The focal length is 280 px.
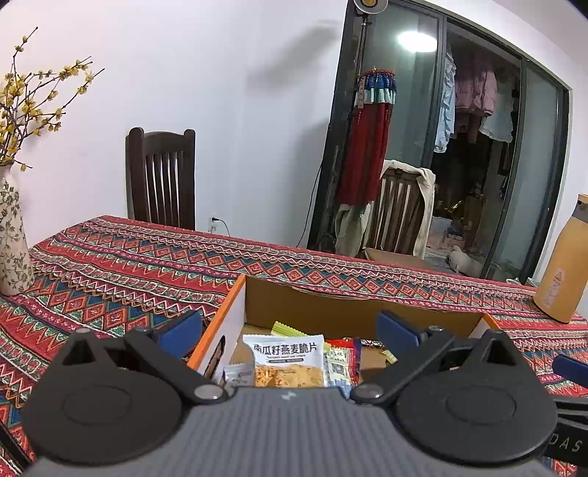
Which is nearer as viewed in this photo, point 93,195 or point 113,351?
point 113,351

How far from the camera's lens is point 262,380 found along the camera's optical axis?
16.3 centimetres

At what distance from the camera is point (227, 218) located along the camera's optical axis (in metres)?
1.807

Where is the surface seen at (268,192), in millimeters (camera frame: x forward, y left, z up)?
(1830, 143, 352)

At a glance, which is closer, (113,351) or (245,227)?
(113,351)

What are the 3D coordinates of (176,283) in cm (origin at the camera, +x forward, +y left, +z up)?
(38.7, 17.1, -5.8)

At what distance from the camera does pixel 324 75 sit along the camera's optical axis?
155.0cm

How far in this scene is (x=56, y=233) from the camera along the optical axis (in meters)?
0.438

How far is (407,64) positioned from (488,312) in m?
1.912

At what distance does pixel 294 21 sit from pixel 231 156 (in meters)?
1.052

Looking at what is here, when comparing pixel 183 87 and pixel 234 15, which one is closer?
pixel 183 87

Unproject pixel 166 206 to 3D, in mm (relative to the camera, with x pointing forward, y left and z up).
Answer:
(896, 435, 135)

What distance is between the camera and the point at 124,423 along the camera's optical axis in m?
0.041

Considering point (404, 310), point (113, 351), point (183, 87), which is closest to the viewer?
point (113, 351)

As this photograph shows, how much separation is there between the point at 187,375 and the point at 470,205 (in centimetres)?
415.8

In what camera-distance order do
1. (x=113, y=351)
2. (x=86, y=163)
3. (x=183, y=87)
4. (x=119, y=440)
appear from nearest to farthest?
(x=119, y=440)
(x=113, y=351)
(x=86, y=163)
(x=183, y=87)

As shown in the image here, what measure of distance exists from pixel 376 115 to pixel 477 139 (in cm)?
278.6

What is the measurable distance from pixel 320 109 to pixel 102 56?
145.2cm

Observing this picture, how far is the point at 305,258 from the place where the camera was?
0.547 m

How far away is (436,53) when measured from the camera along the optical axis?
4.869 ft

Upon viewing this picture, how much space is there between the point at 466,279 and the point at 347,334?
0.441 m

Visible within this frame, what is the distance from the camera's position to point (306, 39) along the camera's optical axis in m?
1.447

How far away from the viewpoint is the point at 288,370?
0.177 metres
